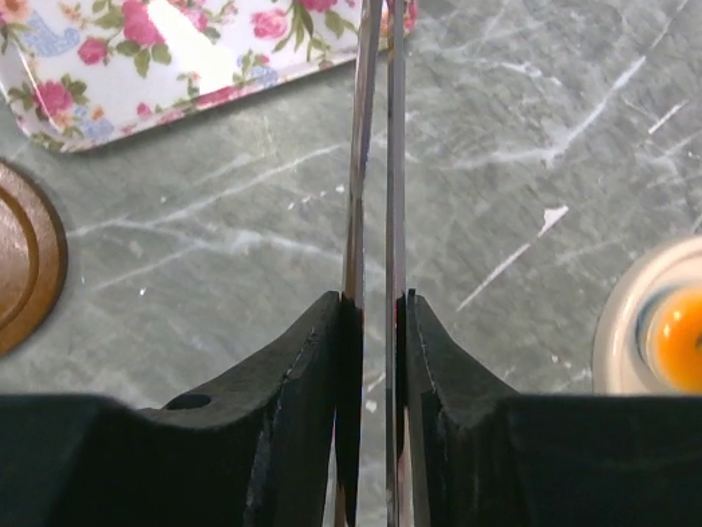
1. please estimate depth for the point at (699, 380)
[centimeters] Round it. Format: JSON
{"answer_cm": 31}
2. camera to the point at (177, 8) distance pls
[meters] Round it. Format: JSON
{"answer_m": 0.28}
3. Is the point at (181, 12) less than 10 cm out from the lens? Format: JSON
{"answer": false}
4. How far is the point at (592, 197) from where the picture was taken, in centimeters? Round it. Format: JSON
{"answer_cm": 33}
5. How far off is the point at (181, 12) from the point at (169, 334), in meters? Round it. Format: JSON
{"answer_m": 0.17}
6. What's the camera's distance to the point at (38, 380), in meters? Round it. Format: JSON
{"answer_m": 0.29}
